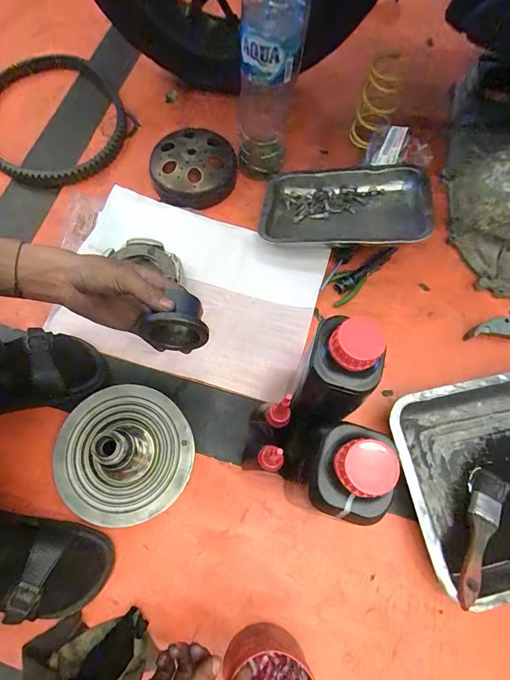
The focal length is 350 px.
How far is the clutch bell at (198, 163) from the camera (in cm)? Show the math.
Edge pixels: (149, 168), (237, 168)
Actual span ≈ 15.9 cm
Span in pixels = 237 - 149 = 88 px
Distance = focal length × actual span / span in pixels = 350 × 15.9 / 88 = 63.2 cm
